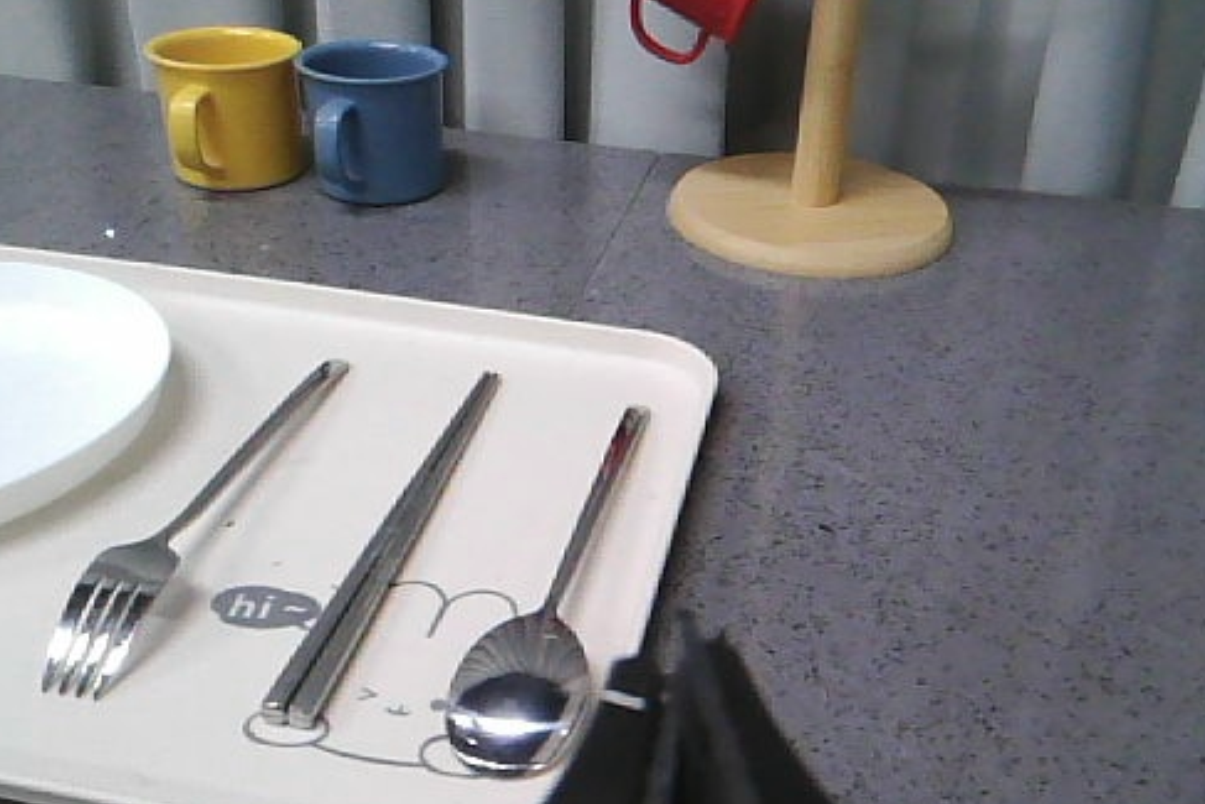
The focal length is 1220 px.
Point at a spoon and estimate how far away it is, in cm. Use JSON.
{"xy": [520, 693], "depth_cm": 32.7}
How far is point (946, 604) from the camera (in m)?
0.378
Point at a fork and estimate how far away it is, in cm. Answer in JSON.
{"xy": [117, 587], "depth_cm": 34.3}
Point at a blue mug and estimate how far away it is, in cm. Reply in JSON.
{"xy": [372, 92], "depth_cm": 60.0}
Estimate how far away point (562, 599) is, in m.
0.371
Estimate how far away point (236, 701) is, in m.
0.329
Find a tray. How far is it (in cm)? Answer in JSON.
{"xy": [372, 792], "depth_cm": 30.4}
